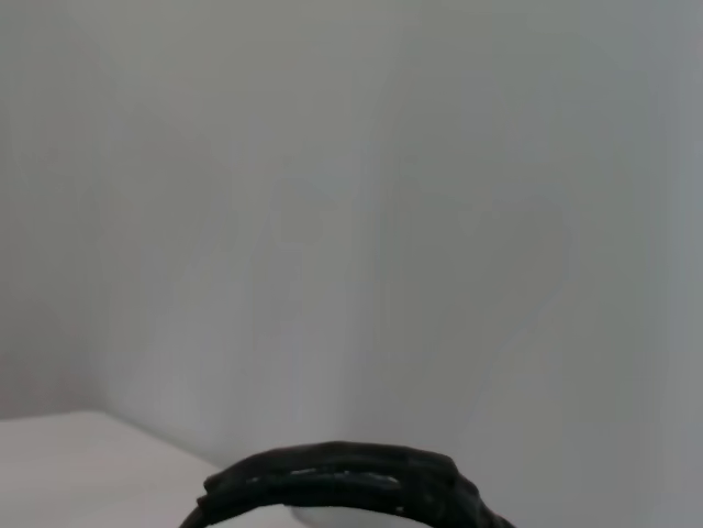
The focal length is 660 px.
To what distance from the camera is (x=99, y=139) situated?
0.943 m

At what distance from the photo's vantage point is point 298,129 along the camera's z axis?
67.3 cm

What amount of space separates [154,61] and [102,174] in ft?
0.596

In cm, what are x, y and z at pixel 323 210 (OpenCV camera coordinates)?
(-3.5, -5.4, 64.6)

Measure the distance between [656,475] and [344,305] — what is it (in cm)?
29.8

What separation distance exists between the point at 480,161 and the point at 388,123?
10.6 centimetres

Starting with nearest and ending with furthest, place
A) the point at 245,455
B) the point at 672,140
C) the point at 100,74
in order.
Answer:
1. the point at 672,140
2. the point at 245,455
3. the point at 100,74

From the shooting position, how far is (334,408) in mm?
627

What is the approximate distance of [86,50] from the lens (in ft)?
3.211

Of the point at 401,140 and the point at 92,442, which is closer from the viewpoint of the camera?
the point at 401,140

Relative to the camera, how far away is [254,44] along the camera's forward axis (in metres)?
0.724

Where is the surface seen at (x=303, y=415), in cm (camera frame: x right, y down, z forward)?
(-5.4, 14.7, 65.3)

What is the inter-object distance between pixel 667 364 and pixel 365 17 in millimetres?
397

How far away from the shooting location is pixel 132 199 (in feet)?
2.886

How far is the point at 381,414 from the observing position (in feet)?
1.930

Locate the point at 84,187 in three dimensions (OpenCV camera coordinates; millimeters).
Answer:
(-397, -113, 968)

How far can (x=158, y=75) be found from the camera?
846 millimetres

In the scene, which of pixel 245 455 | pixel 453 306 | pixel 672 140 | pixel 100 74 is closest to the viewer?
pixel 672 140

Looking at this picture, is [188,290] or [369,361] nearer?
[369,361]

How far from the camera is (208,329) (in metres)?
0.761

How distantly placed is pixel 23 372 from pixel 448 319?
82.7 centimetres

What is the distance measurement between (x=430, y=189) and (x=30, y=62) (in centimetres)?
84.4

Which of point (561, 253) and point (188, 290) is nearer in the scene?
point (561, 253)
